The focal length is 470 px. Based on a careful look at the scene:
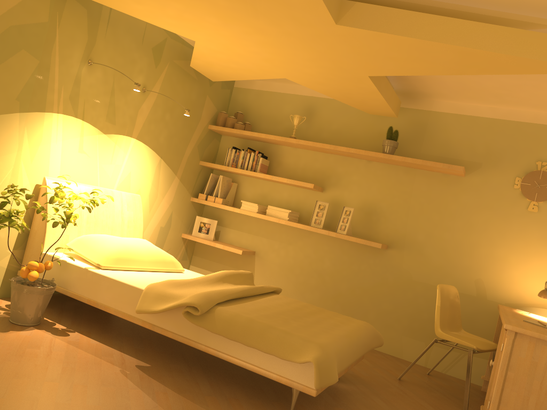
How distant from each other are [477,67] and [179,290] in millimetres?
2246

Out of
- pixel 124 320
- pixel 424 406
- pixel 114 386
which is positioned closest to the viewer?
pixel 114 386

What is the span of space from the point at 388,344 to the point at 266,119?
2.61m

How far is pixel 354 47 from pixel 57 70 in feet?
6.73

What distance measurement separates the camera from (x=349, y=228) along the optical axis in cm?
451

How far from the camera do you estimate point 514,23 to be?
8.91 ft

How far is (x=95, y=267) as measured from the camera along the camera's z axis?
3166 mm

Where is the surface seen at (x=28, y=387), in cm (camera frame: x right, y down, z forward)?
(-110, 82, 213)

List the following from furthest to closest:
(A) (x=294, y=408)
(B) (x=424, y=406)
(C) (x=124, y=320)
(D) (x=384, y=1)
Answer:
(C) (x=124, y=320) → (B) (x=424, y=406) → (D) (x=384, y=1) → (A) (x=294, y=408)

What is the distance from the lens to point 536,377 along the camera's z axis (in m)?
2.63

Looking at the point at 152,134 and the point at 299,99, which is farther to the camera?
the point at 299,99

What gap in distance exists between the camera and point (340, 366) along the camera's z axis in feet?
8.28

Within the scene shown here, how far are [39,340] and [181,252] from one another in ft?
8.08

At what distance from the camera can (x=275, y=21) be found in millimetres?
2872

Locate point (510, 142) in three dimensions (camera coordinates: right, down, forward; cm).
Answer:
(207, -54, 415)

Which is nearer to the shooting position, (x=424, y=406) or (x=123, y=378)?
(x=123, y=378)

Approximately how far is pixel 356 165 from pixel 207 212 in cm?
175

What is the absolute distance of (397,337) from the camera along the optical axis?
14.3 ft

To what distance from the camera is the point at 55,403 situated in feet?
6.73

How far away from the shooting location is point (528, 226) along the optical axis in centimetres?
402

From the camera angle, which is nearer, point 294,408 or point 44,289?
point 294,408

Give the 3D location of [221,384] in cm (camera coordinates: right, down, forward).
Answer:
(-29, 103, 271)

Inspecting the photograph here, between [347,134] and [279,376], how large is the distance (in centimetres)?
289
